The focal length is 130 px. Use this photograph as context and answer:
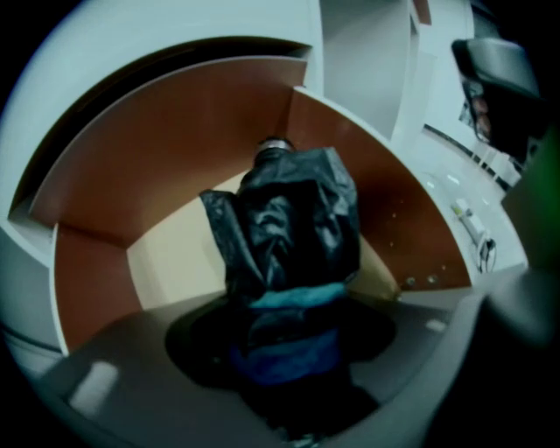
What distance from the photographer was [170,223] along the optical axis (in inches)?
5.14

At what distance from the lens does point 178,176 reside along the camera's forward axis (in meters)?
0.110

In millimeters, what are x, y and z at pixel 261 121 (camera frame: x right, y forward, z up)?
(-21, 122, 112)

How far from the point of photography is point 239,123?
11.0 cm

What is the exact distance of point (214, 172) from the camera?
5.45 inches

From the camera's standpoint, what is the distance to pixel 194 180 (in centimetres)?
12.8

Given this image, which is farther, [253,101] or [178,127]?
[253,101]

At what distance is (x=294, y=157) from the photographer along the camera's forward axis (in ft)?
0.282

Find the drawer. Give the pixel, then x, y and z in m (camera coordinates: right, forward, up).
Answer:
[166,149], at (-0.098, 0.083, 0.064)

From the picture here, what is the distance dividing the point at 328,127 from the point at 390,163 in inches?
2.66

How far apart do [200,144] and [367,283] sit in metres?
0.237

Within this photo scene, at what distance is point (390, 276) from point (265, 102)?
258mm

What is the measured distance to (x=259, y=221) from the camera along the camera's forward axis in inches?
3.07

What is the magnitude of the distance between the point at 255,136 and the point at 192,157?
0.072 meters

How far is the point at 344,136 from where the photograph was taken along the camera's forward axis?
10.4 cm

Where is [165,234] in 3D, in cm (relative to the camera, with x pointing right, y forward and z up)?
(-13.4, 12.5, -1.2)

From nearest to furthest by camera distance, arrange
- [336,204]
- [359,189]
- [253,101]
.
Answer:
[336,204] → [253,101] → [359,189]

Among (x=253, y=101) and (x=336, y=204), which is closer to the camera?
(x=336, y=204)
